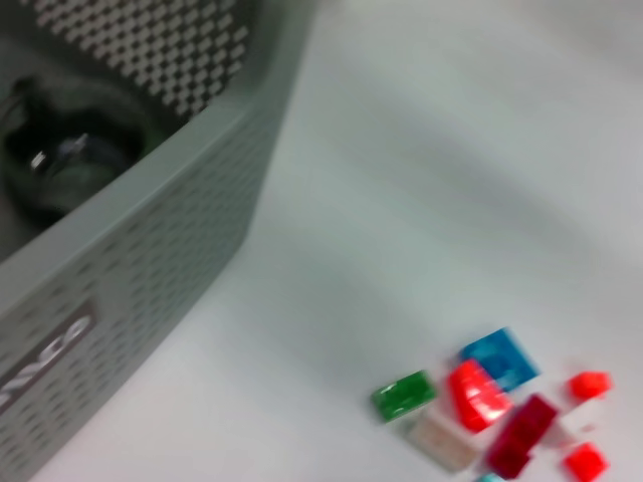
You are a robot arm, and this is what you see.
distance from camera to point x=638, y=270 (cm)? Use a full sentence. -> In camera coordinates, point x=638, y=270 has a depth of 41.8 centimetres.
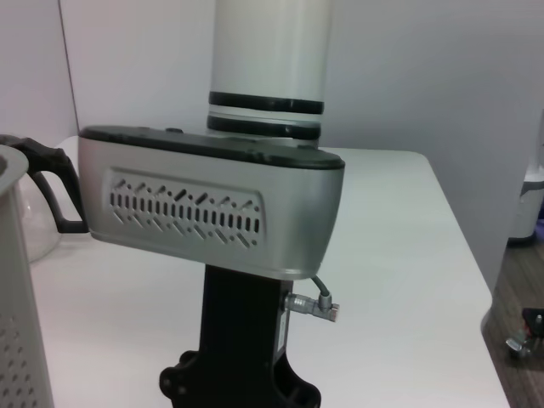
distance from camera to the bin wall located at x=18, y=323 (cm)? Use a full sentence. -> In camera coordinates, the bin wall located at x=18, y=323 has a depth of 27.4 centimetres.
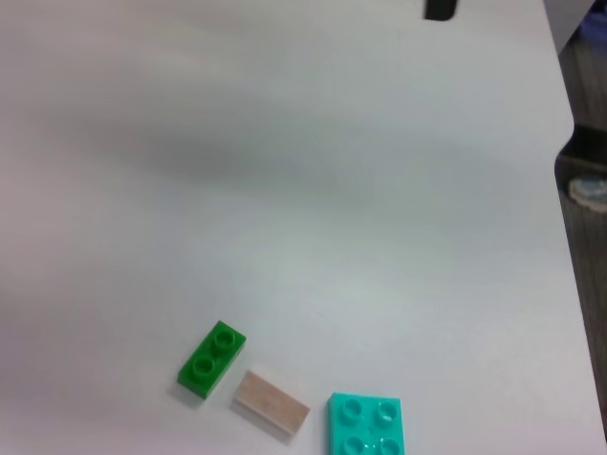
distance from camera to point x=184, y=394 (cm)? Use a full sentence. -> In camera coordinates, point x=184, y=394 has a depth of 24.8 centimetres.
